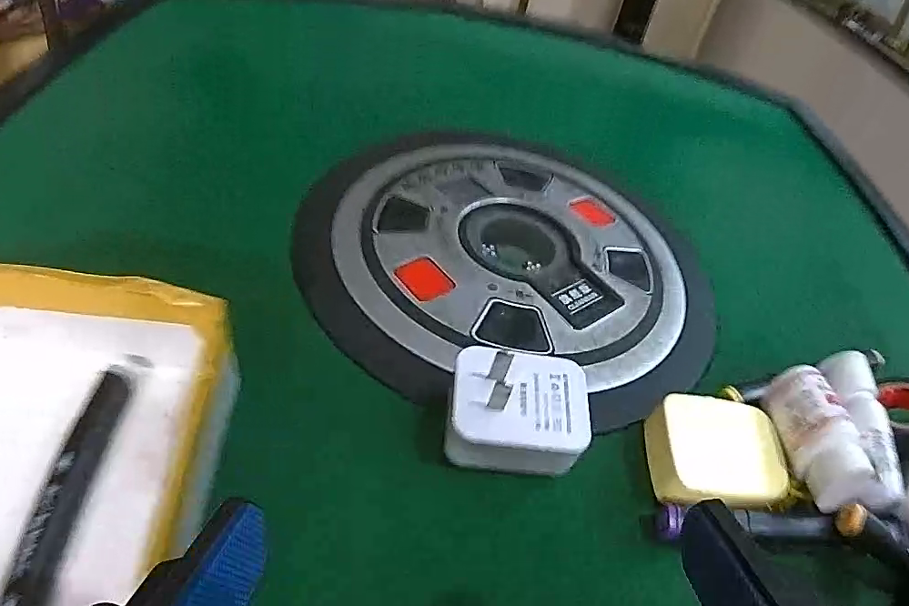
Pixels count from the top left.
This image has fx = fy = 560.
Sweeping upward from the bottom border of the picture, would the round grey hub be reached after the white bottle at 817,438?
yes
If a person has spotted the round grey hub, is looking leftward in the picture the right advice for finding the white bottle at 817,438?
no
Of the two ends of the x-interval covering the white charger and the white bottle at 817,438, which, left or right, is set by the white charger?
left
